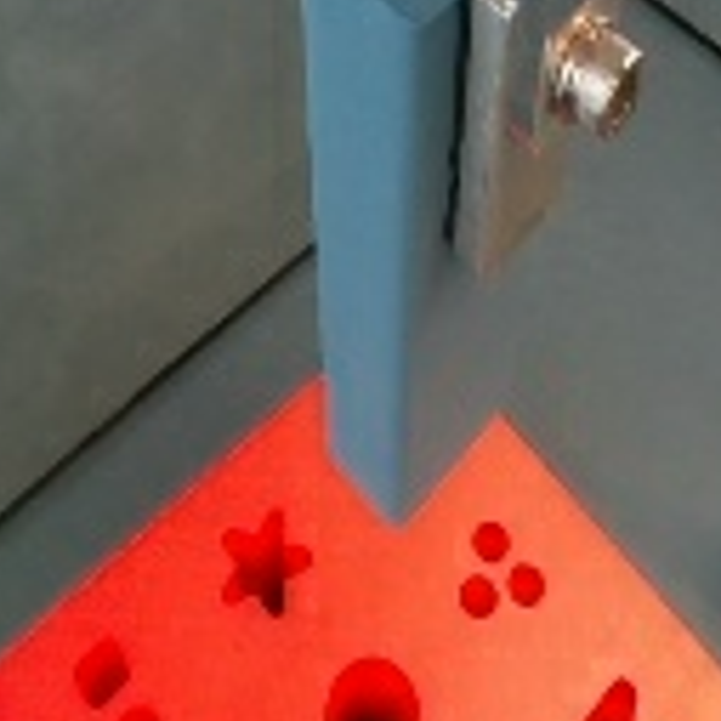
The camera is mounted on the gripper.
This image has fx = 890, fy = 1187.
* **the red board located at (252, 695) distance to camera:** 340 mm
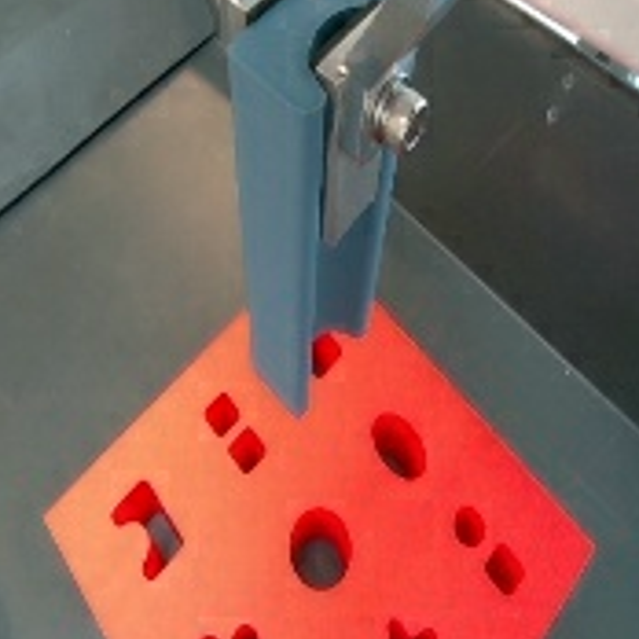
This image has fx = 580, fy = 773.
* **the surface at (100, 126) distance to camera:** 515 mm
